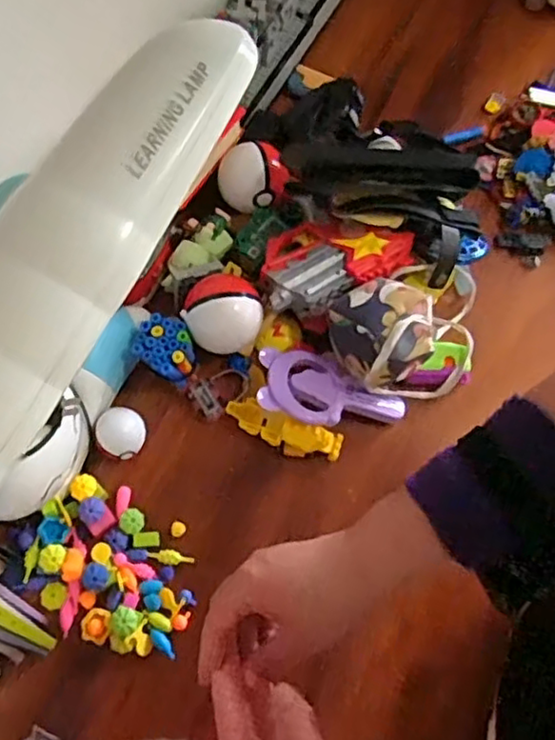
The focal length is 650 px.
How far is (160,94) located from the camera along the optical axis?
0.26 meters

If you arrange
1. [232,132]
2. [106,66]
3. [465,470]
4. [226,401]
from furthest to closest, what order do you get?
[106,66] → [232,132] → [226,401] → [465,470]

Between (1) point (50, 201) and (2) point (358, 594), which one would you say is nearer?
(1) point (50, 201)

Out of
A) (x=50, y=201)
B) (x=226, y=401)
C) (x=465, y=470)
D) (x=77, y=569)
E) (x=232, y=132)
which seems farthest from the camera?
(x=232, y=132)

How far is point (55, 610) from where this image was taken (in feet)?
1.84

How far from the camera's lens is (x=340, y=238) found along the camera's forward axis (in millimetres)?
642

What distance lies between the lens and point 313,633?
0.43 m

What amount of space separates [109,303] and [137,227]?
3.2cm

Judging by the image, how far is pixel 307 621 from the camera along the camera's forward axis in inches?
16.95

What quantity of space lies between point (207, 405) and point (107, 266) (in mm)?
382

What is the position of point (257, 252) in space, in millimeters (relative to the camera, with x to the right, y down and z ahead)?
(-22, -123, 671)

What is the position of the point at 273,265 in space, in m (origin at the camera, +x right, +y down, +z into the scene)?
(-0.005, -0.101, 0.621)

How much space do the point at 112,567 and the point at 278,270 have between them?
30.1cm

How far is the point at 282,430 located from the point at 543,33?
71.3cm

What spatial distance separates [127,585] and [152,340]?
0.21 m

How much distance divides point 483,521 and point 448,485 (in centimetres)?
3.2

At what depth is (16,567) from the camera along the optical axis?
55.6 cm

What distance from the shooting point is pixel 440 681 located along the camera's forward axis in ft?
1.96

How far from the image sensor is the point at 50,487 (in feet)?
1.73

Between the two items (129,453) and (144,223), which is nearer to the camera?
(144,223)

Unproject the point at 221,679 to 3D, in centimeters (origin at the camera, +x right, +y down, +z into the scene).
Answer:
(-3.7, 19.2, 42.4)

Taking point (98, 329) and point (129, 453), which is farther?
point (129, 453)

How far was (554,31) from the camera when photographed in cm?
91.0
